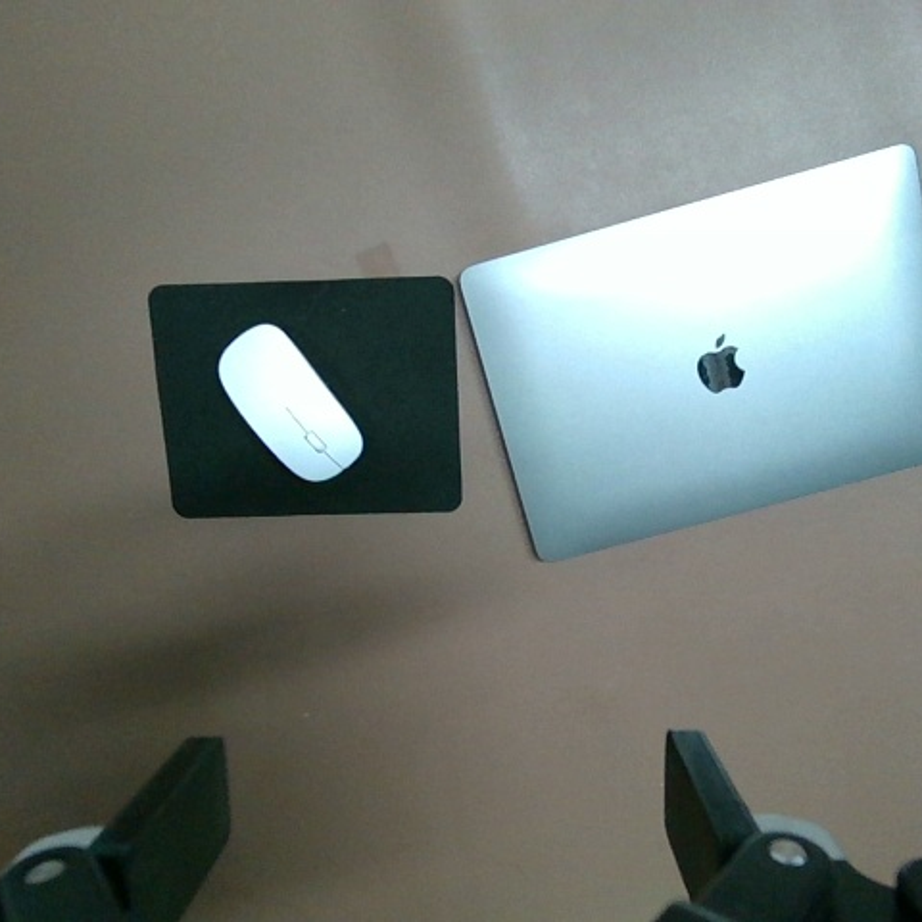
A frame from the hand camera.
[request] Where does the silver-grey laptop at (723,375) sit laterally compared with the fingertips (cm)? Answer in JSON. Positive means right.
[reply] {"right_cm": 16.2}
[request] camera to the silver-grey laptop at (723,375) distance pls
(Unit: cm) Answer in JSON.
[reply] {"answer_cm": 50.4}
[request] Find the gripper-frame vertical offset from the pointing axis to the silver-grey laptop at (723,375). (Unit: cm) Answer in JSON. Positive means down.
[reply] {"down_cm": -9.6}
